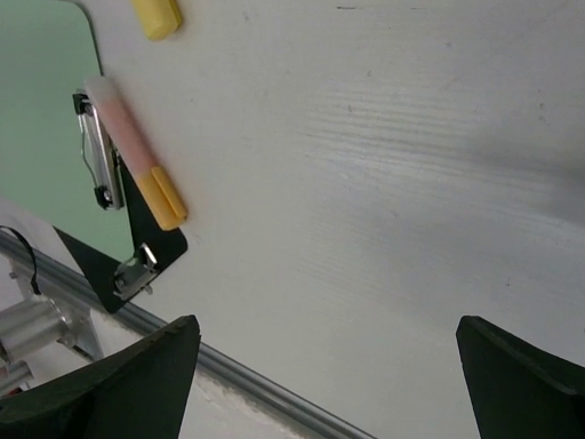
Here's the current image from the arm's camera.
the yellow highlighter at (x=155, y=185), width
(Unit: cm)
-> 2.0 centimetres
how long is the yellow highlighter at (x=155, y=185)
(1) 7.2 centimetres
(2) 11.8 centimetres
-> 2
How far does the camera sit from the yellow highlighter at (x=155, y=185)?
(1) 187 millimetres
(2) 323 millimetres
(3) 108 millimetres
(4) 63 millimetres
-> 2
